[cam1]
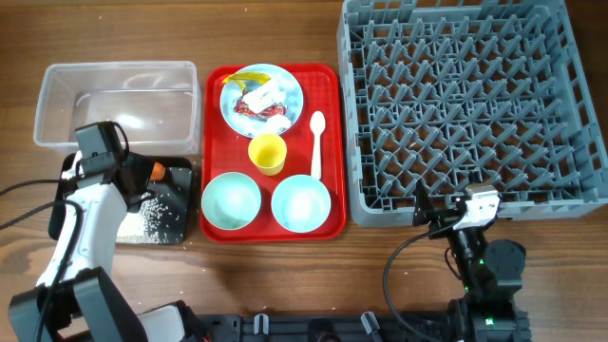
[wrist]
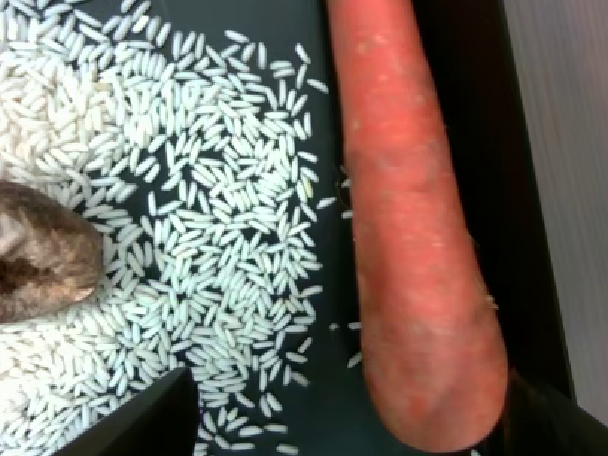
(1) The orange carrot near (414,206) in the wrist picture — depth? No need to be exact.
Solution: About 119 mm
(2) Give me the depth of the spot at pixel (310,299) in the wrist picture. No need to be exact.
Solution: About 145 mm
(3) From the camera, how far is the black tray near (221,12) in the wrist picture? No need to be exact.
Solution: About 131 mm
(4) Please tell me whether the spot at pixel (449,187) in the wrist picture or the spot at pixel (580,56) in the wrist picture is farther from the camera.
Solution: The spot at pixel (580,56) in the wrist picture
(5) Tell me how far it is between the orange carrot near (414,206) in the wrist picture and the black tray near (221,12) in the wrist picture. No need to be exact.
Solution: About 73 mm
